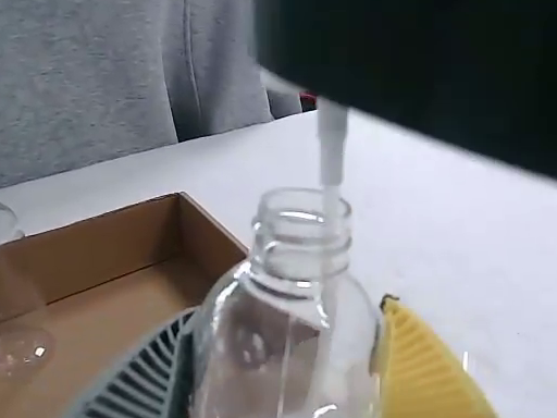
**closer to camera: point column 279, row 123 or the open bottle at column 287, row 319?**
the open bottle at column 287, row 319

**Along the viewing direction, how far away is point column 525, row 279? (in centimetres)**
33.6 centimetres

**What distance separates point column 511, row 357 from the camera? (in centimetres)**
27.8 centimetres

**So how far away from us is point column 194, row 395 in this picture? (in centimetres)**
10.6 centimetres

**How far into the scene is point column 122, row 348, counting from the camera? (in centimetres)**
27.1 centimetres

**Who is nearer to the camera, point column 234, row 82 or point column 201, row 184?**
point column 201, row 184

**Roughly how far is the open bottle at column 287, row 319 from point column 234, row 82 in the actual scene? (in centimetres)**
45.4 centimetres

